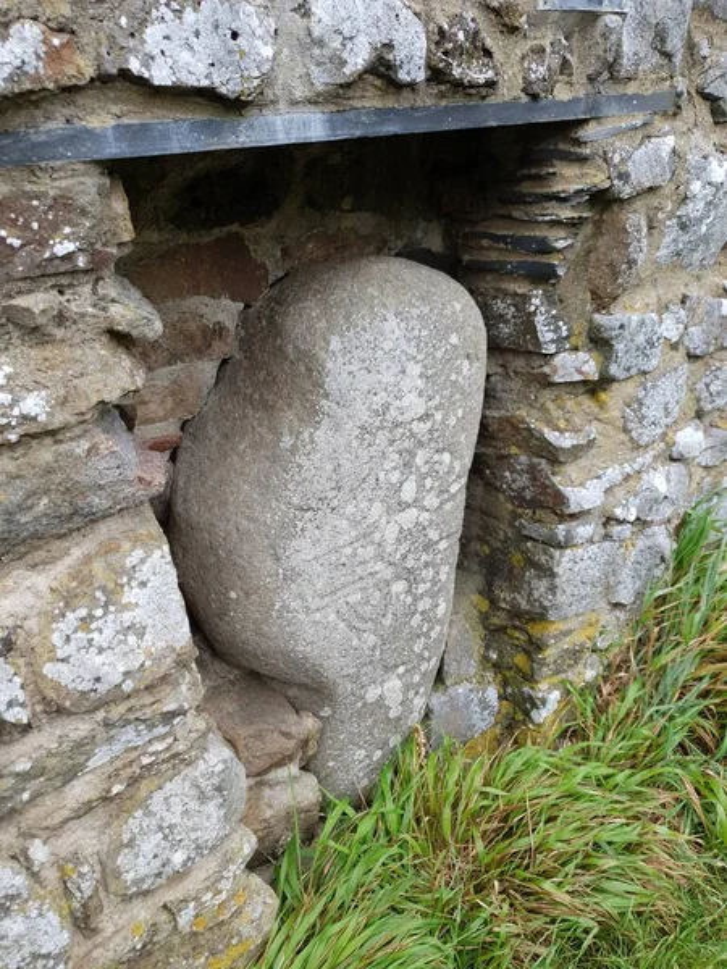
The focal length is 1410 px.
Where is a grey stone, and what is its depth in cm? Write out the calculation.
Position in the image: (336, 499)
Endpoints: (322, 780), (361, 262)
Apparent span = √((361 − 322)² + (780 − 262)²) = 519 px
Actual span ≈ 100.1 cm
Distance = focal length × actual span ÷ apparent span = 1410 × 100.1 ÷ 519 = 271.9 cm
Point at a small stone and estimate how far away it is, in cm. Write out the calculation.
Position in the image: (178, 821)
Endpoints: (117, 880), (238, 761)
Apparent span = √((238 − 117)² + (880 − 761)²) = 170 px
Actual span ≈ 28.4 cm
Distance = focal length × actual span ÷ apparent span = 1410 × 28.4 ÷ 170 = 235.6 cm
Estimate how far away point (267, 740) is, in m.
2.791
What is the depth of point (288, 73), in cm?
216.4
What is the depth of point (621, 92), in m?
2.814
